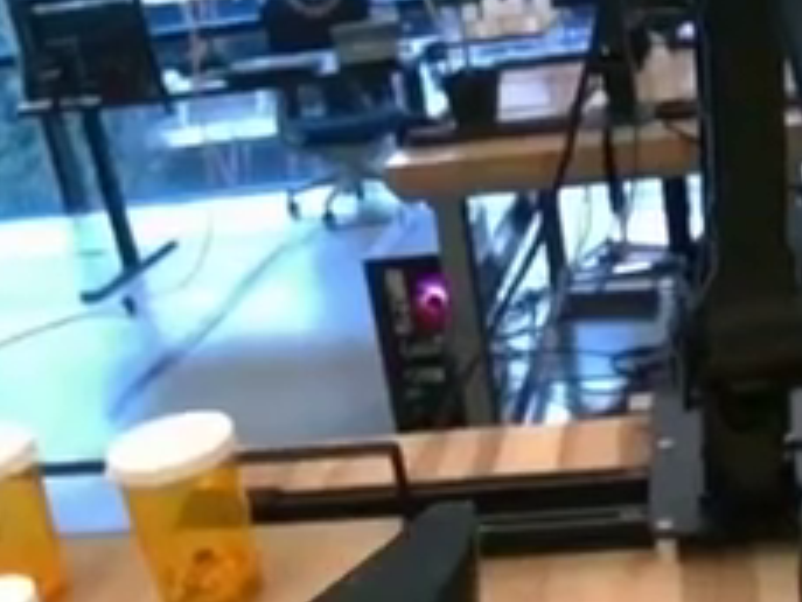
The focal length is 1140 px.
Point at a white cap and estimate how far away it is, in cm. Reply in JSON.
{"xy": [176, 446], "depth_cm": 39.7}
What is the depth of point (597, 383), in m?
2.715
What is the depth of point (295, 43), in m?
4.260
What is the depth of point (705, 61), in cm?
55.3
